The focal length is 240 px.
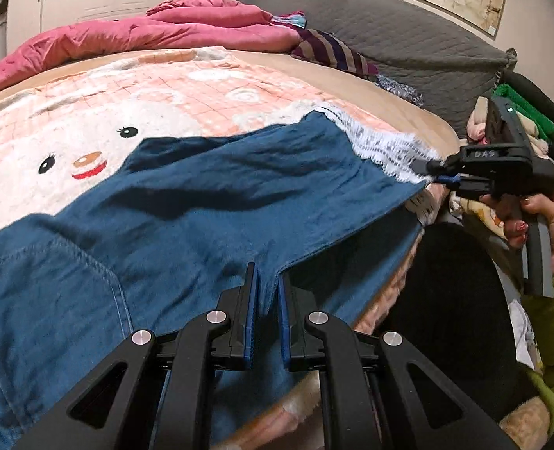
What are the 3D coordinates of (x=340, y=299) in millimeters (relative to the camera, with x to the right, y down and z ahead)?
(47, 55, 167)

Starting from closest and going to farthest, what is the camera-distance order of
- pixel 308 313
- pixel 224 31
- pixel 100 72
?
pixel 308 313 → pixel 100 72 → pixel 224 31

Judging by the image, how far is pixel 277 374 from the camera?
120 millimetres

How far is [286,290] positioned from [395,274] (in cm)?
16.3

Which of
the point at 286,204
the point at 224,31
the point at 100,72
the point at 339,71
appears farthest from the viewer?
the point at 339,71

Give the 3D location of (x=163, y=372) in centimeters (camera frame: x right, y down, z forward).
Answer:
(-3.8, 5.1, 6.5)

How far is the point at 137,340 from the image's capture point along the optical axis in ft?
0.209

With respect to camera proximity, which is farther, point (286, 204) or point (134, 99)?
point (134, 99)

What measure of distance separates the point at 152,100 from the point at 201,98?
82 millimetres

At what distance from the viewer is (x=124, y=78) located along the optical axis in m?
0.360

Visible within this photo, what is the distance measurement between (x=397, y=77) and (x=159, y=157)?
1.365 metres

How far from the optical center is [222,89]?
0.389 meters

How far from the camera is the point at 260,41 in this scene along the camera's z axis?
819 mm

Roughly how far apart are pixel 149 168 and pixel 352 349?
187mm

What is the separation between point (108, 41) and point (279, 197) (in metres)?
0.970

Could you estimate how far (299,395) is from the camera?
128mm

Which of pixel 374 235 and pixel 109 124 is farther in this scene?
pixel 109 124

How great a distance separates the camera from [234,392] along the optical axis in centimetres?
10.6

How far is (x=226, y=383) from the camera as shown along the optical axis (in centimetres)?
10.7

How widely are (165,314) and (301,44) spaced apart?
1262mm

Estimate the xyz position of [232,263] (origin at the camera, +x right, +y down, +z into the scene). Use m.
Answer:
(-0.027, 0.024, 0.143)

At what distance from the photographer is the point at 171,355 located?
0.216 feet

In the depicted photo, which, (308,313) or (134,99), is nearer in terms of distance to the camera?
(308,313)
